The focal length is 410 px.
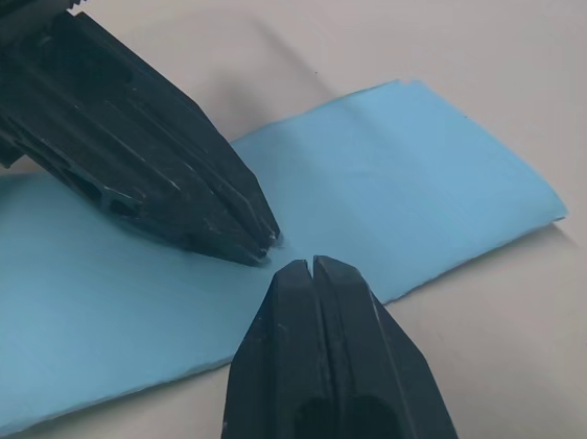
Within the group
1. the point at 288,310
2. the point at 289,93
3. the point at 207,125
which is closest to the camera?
the point at 288,310

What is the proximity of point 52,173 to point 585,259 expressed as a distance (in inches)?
5.22

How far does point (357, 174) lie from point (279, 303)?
60mm

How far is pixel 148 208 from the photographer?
0.282ft

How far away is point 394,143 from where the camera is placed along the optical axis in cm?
12.7

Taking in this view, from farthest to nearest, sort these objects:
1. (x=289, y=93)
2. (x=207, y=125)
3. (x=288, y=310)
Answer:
(x=289, y=93), (x=207, y=125), (x=288, y=310)

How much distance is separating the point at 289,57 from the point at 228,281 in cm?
11.0

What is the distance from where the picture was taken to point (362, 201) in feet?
0.370

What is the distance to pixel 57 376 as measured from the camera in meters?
0.086

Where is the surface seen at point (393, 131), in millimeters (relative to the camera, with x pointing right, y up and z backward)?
(31, 28, -130)

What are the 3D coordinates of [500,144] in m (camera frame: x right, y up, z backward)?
(0.062, 0.023, -0.125)

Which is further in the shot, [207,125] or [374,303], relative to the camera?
[207,125]

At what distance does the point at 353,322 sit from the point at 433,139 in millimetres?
80

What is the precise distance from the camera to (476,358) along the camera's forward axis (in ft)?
0.304

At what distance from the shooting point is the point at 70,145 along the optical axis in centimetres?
8.5

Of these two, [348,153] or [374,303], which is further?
[348,153]

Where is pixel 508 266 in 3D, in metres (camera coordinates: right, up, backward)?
(0.054, -0.012, -0.105)

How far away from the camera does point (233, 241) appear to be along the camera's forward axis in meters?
0.094

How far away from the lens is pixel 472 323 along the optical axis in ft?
0.318

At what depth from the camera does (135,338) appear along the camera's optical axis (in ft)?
0.298

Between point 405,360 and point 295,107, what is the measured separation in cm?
10.6

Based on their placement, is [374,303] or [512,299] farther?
[512,299]

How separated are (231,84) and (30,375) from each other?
0.394 ft
